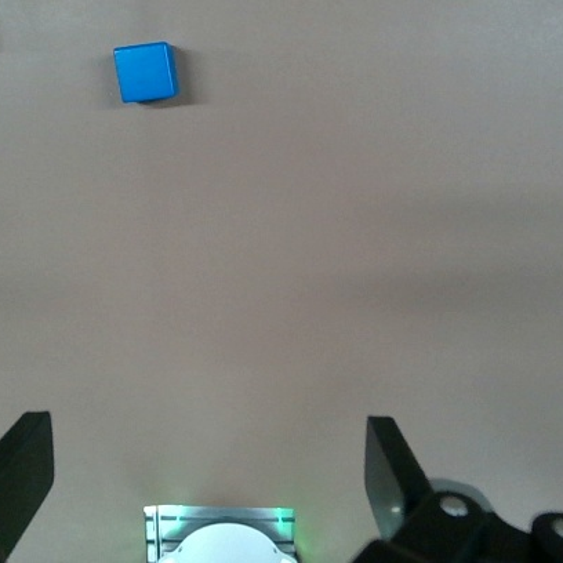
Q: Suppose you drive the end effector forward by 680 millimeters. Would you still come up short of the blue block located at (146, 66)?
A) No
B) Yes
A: A
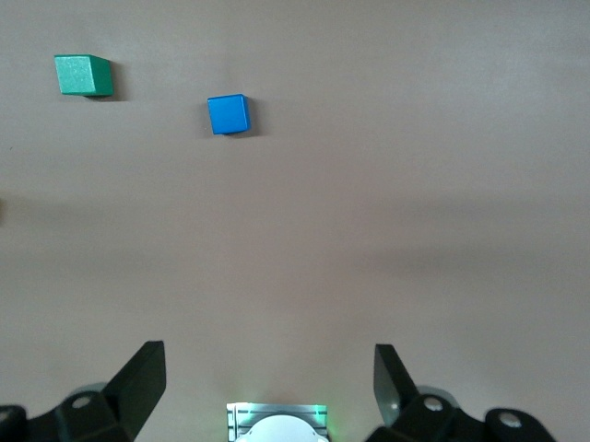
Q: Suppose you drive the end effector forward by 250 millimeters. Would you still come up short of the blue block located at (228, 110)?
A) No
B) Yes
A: B
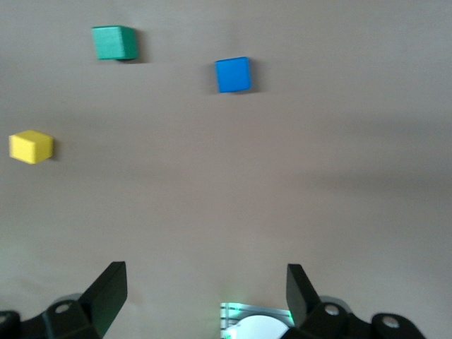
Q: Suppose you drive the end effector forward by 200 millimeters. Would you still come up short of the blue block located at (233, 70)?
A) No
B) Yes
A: B
